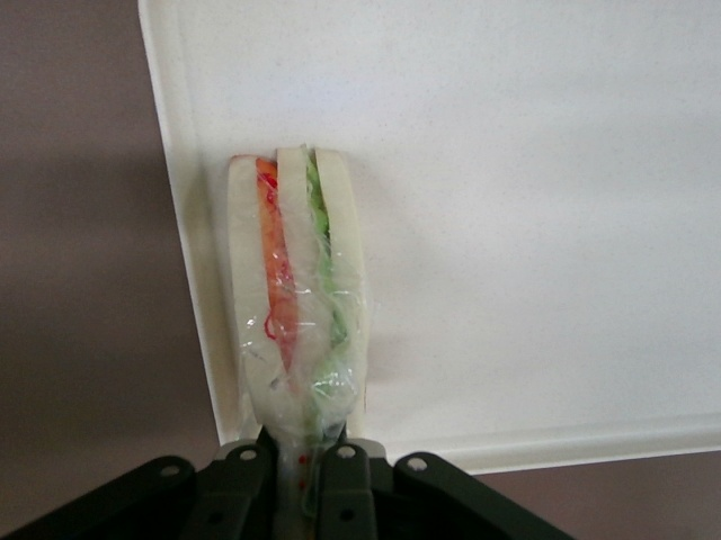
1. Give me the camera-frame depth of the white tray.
Its depth is about 209 mm.
